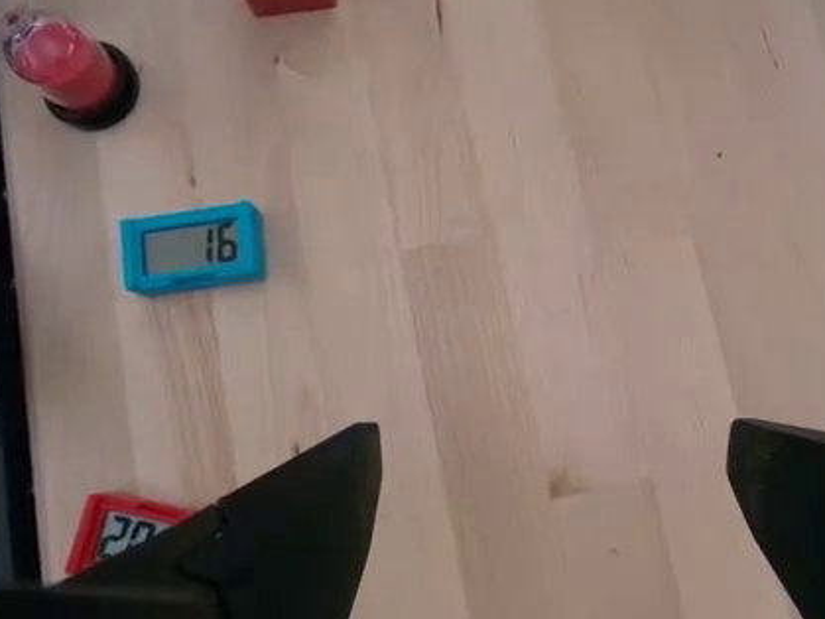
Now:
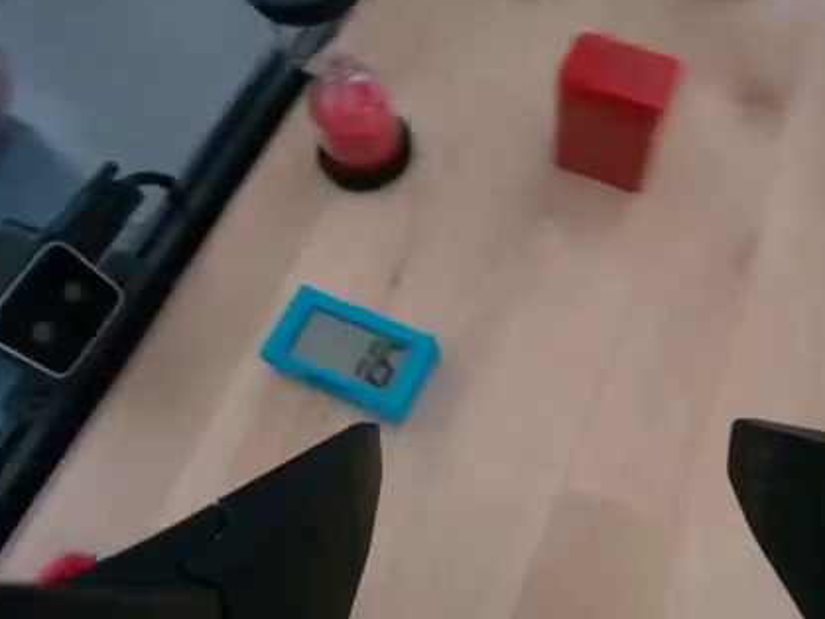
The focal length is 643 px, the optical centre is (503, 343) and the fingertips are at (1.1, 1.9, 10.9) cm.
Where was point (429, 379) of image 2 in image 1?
[264, 234]
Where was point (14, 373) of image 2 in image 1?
out of view
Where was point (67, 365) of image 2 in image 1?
out of view
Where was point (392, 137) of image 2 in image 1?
[108, 61]
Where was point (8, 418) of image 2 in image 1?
out of view
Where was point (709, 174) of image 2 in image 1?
out of view
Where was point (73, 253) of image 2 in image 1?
out of view
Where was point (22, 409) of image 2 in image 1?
out of view
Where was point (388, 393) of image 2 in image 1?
[241, 261]
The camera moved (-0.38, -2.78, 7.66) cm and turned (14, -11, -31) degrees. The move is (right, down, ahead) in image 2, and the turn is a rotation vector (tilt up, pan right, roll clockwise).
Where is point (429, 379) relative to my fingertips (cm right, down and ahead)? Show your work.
Match in image 1: (264, 234)
Lens distortion: small
With the camera's turn undone = (264, 234) rotated by (-14, 11, 31) degrees = (439, 318)
Parallax in y = 318 − 379 = -61 px
Pixels from centre = 318 − 343 = -25 px
Depth = (focal length × move down − pixels from centre × move ahead) ÷ parallax = (643 × (-2.78) − (-25) × 7.66) ÷ (-61) = (-1787.54 − (-191.5)) ÷ (-61) = -1596.04 ÷ (-61) = 26.2 cm
Right of the camera = (x − centre x) × depth ÷ focal length = (429 − 503) × 26.2 ÷ 643 = -3.0 cm
Down from the camera = (y − centre y) × depth ÷ focal length = (379 − 343) × 26.2 ÷ 643 = 1.5 cm
From the fingertips = (right, down, depth) − fingertips = (-3.0, 1.5, 26.2) − (1.1, 1.9, 10.9) = (-4.1, -0.4, 15.3) cm
Between the fingers? no
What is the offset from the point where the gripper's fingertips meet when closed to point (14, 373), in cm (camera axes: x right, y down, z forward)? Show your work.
Match in image 1: out of view, so can't triangulate
Depth ≈ 26.3 cm
Right of the camera ≈ -20.3 cm
Down from the camera ≈ 1.2 cm
From the fingertips = (right, down, depth) − fingertips = (-20.3, 1.2, 26.3) − (1.1, 1.9, 10.9) = (-21.4, -0.7, 15.4) cm
Between the fingers? no
